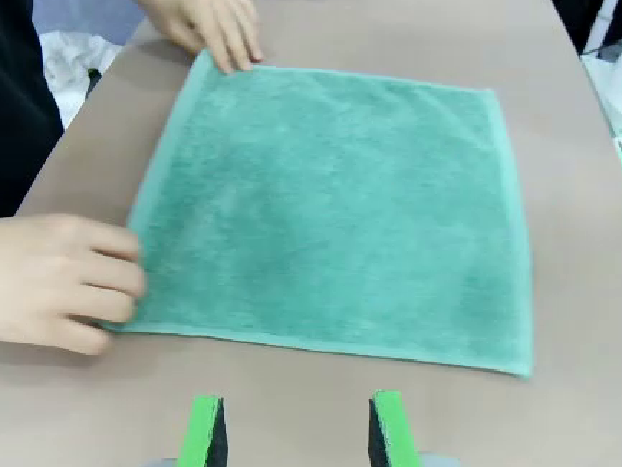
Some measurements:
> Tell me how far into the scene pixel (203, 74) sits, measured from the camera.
It's about 56.4 cm away.
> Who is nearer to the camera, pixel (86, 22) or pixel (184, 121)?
The closer one is pixel (184, 121).
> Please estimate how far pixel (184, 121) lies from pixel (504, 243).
The distance is about 32.9 cm.
